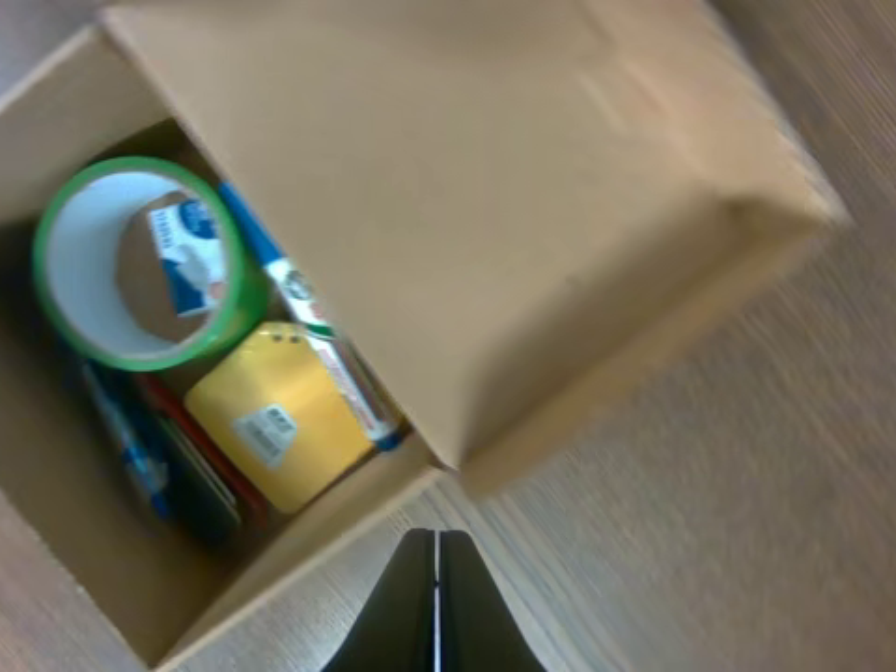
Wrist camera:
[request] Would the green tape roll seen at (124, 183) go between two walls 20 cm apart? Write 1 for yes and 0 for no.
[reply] 1
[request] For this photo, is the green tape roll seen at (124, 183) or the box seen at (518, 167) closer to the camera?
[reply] the box
